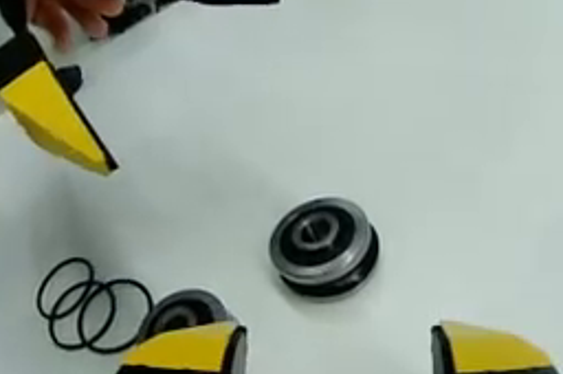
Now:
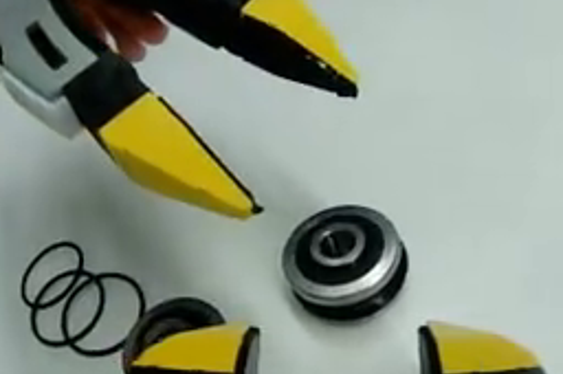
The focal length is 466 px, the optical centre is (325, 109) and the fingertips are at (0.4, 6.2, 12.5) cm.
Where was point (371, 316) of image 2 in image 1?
[350, 291]
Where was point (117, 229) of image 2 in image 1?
[121, 238]
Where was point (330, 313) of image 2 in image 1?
[312, 291]
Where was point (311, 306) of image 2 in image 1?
[294, 286]
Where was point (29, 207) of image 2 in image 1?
[37, 227]
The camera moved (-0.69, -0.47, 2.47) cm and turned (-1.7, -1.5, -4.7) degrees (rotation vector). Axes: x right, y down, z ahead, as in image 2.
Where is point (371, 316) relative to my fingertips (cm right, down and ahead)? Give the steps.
In image 1: (350, 291)
Lens distortion: too large to triangulate
Estimated depth ~ 14.8 cm
Right of the camera ~ 1.6 cm
Down from the camera ~ 7.1 cm
From the fingertips = (right, down, depth) - fingertips = (1.6, 7.1, 14.8) - (0.4, 6.2, 12.5) = (1.2, 0.9, 2.3) cm
Would closing now pinch that exact spot? no
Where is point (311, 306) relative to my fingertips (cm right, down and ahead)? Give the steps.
In image 1: (294, 286)
Lens distortion: too large to triangulate
Estimated depth ~ 14.8 cm
Right of the camera ~ -0.5 cm
Down from the camera ~ 6.7 cm
From the fingertips = (right, down, depth) - fingertips = (-0.5, 6.7, 14.8) - (0.4, 6.2, 12.5) = (-0.9, 0.5, 2.3) cm
Would closing now pinch that exact spot? no
